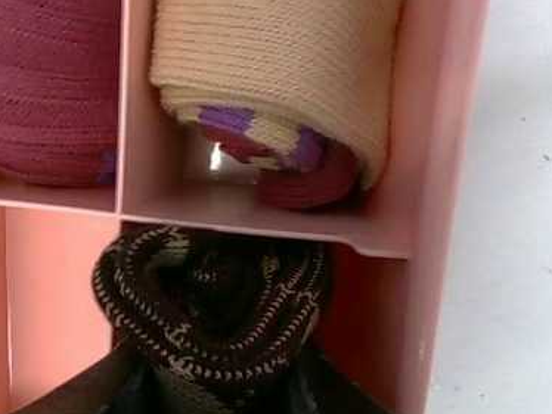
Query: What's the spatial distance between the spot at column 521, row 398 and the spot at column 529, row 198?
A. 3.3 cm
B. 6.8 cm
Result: B
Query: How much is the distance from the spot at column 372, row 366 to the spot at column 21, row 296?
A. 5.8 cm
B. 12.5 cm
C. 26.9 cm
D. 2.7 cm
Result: B
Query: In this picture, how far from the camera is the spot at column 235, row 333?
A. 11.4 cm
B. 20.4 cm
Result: A
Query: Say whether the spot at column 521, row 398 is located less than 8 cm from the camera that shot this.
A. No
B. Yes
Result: A
